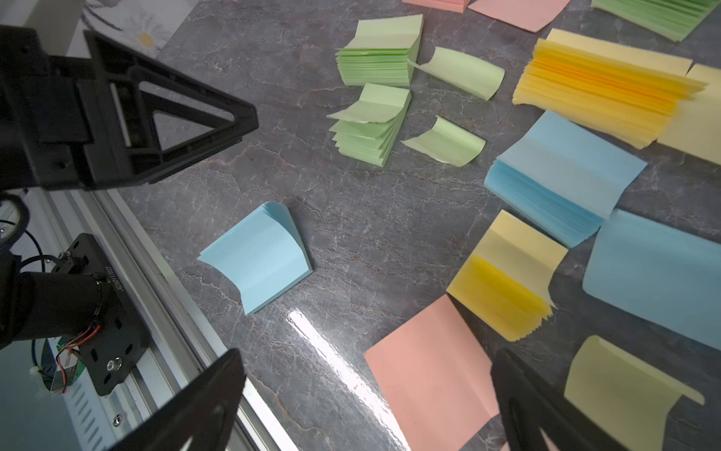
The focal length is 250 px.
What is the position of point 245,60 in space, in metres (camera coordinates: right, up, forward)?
(-0.181, 0.219, 0.376)

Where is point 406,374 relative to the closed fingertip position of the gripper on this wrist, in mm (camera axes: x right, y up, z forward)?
(29, -57, 94)

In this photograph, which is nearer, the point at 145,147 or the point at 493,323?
the point at 145,147

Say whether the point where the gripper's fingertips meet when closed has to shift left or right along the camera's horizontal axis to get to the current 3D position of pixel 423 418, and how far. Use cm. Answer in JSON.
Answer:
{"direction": "right", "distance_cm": 3.9}

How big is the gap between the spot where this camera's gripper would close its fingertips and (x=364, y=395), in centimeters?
14.4

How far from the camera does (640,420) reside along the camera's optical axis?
16.2 cm

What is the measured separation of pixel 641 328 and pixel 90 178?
35.5cm

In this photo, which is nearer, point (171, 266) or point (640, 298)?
point (640, 298)

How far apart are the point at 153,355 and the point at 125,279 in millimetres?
108

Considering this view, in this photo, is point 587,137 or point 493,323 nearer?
point 493,323

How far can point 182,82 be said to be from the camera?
15.4 cm

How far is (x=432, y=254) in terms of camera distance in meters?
0.227

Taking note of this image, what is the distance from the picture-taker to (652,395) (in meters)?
0.164

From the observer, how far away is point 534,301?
16.5cm

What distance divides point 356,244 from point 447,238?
8.5 centimetres

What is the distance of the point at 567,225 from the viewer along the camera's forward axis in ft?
0.620

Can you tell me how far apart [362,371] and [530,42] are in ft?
1.108

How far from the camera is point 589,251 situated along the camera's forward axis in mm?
195

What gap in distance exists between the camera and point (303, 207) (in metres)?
0.279

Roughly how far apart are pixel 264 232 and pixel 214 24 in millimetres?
400

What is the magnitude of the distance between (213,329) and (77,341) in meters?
0.164

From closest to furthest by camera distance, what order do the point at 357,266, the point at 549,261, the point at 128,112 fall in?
1. the point at 128,112
2. the point at 549,261
3. the point at 357,266

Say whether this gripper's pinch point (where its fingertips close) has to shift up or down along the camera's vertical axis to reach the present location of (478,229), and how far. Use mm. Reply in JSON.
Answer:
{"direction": "up", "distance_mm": 42}

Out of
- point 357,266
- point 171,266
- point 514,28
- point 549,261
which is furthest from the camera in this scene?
point 171,266

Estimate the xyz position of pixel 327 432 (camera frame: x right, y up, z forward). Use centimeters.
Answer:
(-3.3, -16.5, 21.1)

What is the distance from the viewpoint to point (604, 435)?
0.061 meters

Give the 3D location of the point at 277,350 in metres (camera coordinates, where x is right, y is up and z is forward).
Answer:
(-0.085, -0.116, 0.242)
